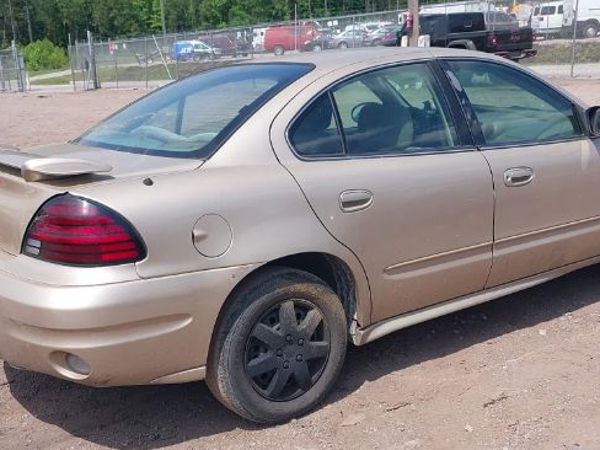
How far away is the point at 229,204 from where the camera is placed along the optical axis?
3.43 meters

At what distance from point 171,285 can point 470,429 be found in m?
1.46

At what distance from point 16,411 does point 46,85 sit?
177ft

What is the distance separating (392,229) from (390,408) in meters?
0.85

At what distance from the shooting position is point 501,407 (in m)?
3.80

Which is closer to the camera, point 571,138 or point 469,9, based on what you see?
point 571,138

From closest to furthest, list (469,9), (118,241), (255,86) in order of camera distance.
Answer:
(118,241) → (255,86) → (469,9)

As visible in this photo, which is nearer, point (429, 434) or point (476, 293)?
point (429, 434)

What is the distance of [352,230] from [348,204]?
119mm

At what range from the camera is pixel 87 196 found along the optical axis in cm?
323

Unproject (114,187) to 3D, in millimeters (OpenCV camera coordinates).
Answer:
(-743, -150, 3302)

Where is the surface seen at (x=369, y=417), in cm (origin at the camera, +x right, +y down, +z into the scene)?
(32, 89, 376)

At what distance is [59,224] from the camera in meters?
3.24

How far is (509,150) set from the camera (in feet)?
14.6

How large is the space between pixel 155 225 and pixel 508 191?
201 centimetres

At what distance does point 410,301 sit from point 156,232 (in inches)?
57.6

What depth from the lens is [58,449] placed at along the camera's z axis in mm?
3537

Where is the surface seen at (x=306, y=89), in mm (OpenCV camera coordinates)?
(30, -632, 3918)

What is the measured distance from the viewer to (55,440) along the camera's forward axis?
3.61 meters

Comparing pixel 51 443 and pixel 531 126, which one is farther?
pixel 531 126

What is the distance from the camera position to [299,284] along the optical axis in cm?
363

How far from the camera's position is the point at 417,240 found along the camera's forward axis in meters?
4.04

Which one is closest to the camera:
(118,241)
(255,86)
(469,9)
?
(118,241)
